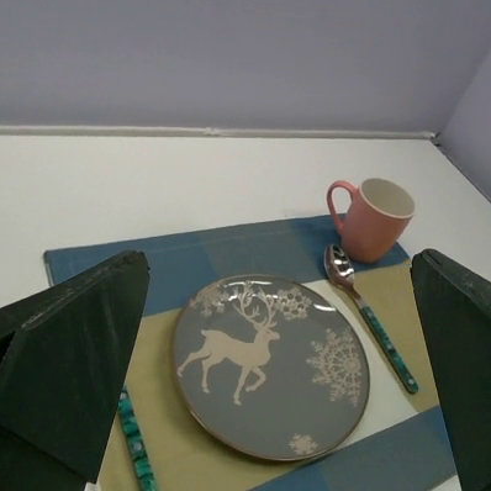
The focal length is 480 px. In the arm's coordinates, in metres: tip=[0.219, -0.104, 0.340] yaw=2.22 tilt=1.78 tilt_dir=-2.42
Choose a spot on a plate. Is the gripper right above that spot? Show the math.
Plate: at (272, 362)
Spot straight below the gripper: below the image
Gap right in the image ≈ 0.083 m
Gap up in the image ≈ 0.188 m
Image right, in the arm's axes = (cos(yaw), sin(yaw)) = (cos(2.22), sin(2.22)) = (-0.605, 0.797)
Image up, in the arm's axes = (-sin(yaw), cos(yaw)) = (-0.797, -0.605)
Move = gap right * image right + gap up * image up = 0.083 * (-0.605, 0.797) + 0.188 * (-0.797, -0.605) = (-0.200, -0.048) m
Goal = tip + move = (0.219, -0.104) + (-0.200, -0.048) = (0.019, -0.152) m
Distance to move = sqrt((-0.200)^2 + (-0.048)^2) = 0.206 m
Lined up (within 0.02 m)? 0.206 >= 0.02, so no
